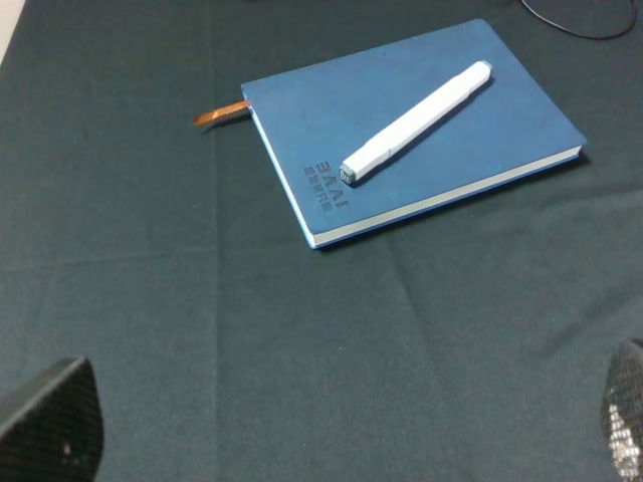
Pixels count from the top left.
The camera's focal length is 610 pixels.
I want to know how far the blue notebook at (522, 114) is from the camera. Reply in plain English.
Approximately 44.1cm.
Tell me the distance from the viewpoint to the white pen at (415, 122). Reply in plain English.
Looks like 42.4cm.
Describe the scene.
A blue notebook with an orange-brown ribbon lies on a dark cloth, with a white pen resting on its cover. Part of a thin dark cable shows at the top right. Dark gripper fingers are visible at the lower left and right edges.
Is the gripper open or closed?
The gripper is open.
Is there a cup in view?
No, there isn't.
